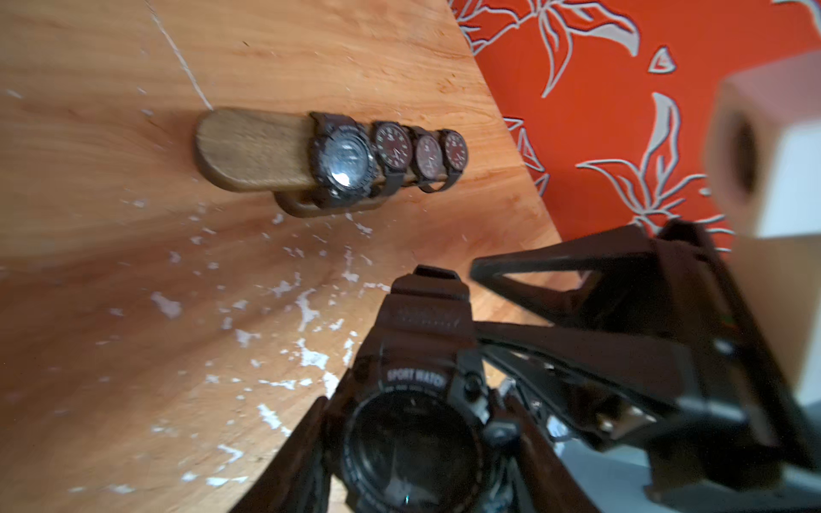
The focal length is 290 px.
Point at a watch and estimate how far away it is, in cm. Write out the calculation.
Pixel: (343, 163)
Opposite edges: (310, 160), (373, 156)
Apparent span = √((373 - 310)² + (160 - 156)²) = 63 px
Physical span ≈ 4.9 cm
Distance from the camera = focal length · physical span / apparent span = 290 · 4.9 / 63 = 22.6 cm
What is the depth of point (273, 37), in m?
0.327
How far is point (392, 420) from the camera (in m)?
0.075
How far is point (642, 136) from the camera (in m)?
0.547
